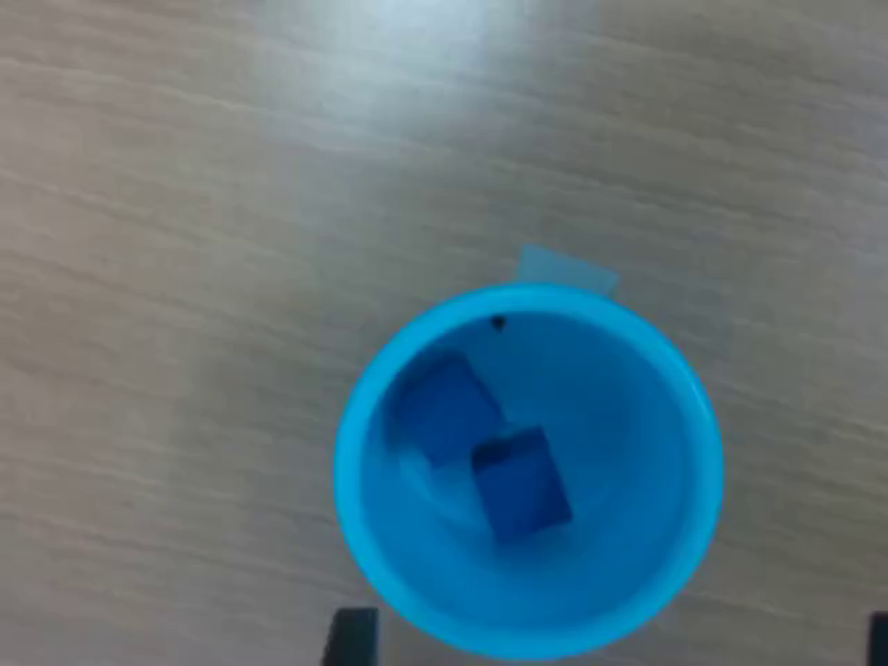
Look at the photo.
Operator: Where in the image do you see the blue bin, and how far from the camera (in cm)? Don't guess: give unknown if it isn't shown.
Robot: (364,458), 22 cm
